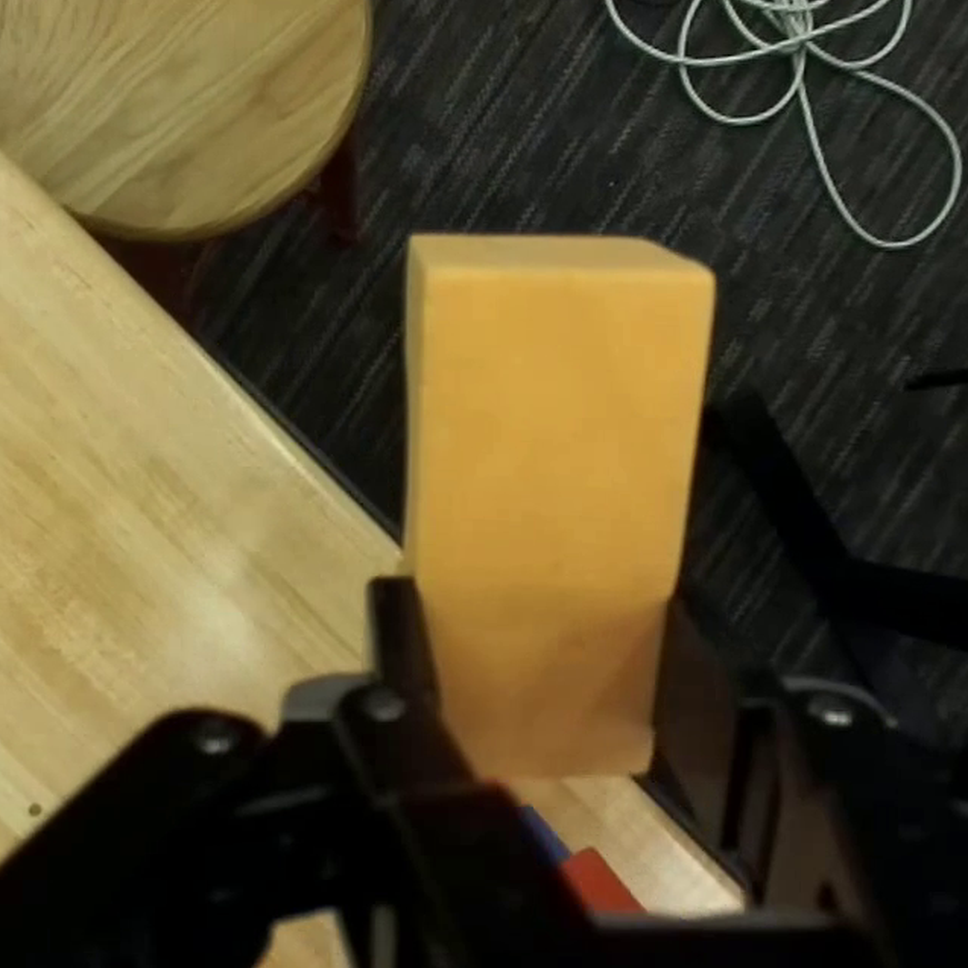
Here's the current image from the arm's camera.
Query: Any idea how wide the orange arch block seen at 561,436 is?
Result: Around 1.6 inches.
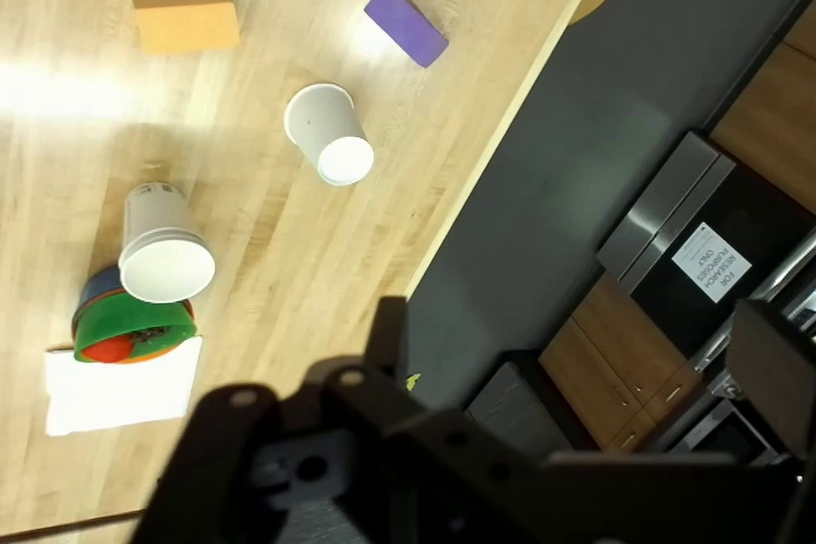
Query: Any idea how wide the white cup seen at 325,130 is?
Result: Around 2.6 inches.
